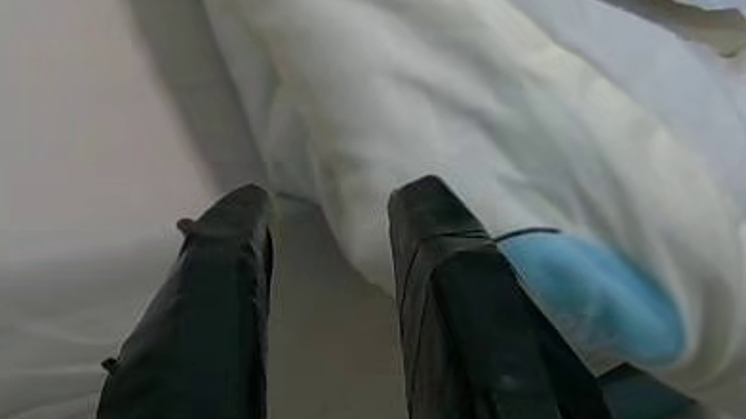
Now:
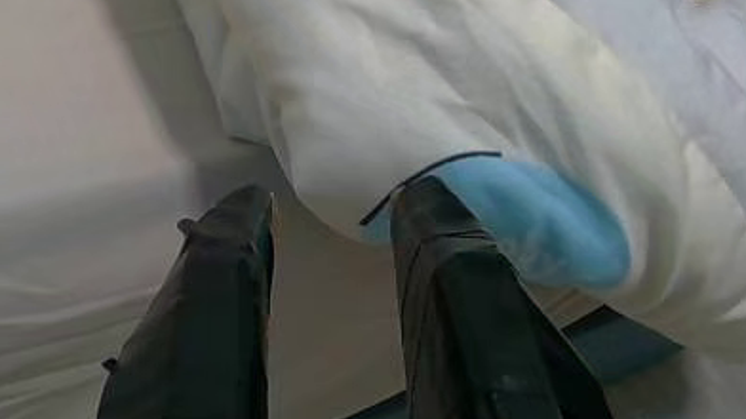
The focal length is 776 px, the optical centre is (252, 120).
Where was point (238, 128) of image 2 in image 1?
[286, 184]
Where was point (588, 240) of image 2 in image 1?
[645, 318]
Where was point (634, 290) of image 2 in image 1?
[686, 366]
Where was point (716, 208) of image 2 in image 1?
out of view
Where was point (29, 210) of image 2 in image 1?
[82, 263]
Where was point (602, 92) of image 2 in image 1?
[660, 173]
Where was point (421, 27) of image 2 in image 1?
[483, 104]
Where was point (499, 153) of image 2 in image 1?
[558, 230]
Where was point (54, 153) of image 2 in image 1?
[106, 206]
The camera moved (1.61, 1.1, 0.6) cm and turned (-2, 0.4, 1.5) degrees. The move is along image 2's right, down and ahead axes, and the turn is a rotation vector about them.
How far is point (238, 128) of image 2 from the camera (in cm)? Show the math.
Match in image 1: (286, 184)
Lens distortion: small
Corrected for the turn = (286, 184) rotated by (2, -0.4, -1.5) degrees = (282, 156)
Shift in x = 282 - 238 = 44 px
Pixels from centre = 282 - 252 = 30 px
Depth = (focal length · move right - pixels from centre · move ahead) / shift = (776 · 1.61 - 30 · 0.6) / 44 = (1249.36 - 18) / 44 = 1231.36 / 44 = 28.0 cm
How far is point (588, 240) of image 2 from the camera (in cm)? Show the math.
Match in image 1: (645, 318)
Lens distortion: small
Corrected for the turn = (645, 318) rotated by (2, -0.4, -1.5) degrees = (640, 279)
Shift in x = 640 - 588 = 52 px
Pixels from centre = 640 - 252 = 388 px
Depth = (focal length · move right - pixels from centre · move ahead) / shift = (776 · 1.61 - 388 · 0.6) / 52 = (1249.36 - 232.8) / 52 = 1016.56 / 52 = 19.5 cm
